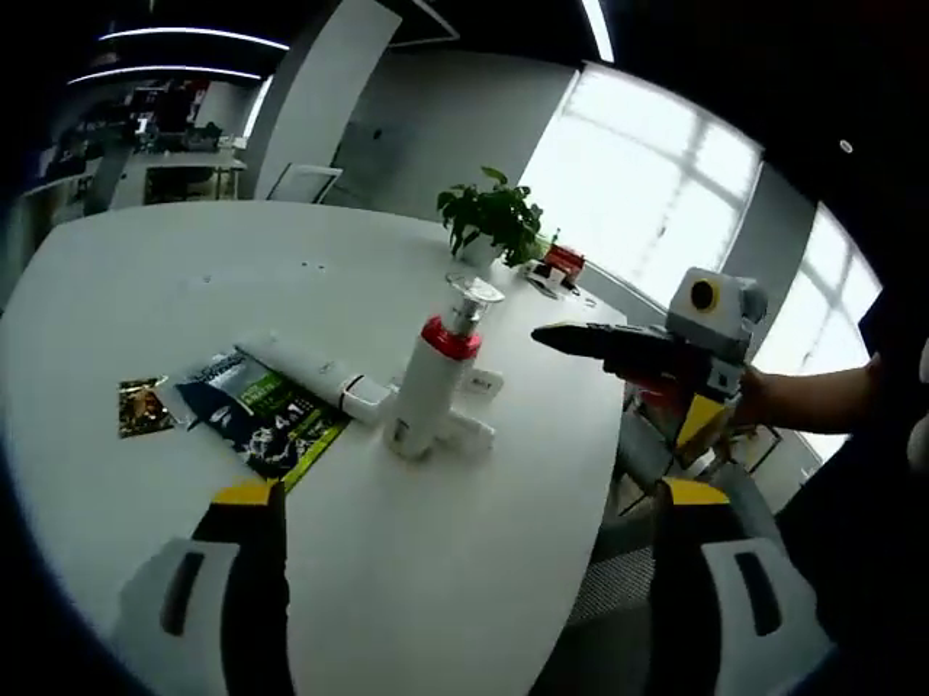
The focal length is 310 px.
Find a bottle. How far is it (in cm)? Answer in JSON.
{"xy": [446, 348], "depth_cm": 20.7}
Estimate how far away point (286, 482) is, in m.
0.185
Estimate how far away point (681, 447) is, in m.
0.109
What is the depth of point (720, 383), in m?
0.146
